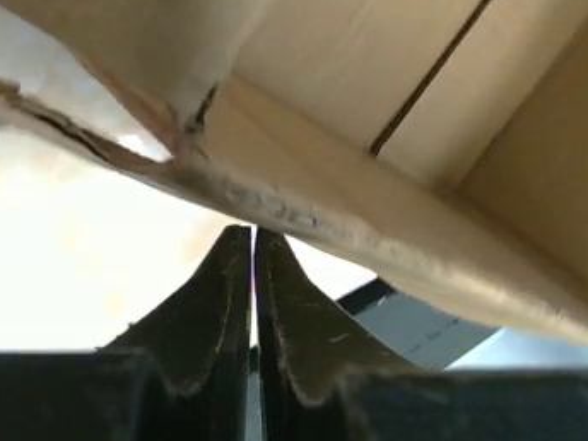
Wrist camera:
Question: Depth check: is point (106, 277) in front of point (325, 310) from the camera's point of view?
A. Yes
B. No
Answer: B

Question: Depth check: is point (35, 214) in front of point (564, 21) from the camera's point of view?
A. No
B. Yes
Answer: B

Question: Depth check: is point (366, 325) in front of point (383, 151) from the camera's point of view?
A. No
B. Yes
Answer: A

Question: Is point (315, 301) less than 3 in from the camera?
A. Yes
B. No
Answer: B

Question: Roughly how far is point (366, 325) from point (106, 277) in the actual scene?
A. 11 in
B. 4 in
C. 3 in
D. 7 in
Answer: D

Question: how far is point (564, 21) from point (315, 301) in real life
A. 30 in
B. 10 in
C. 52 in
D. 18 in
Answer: B

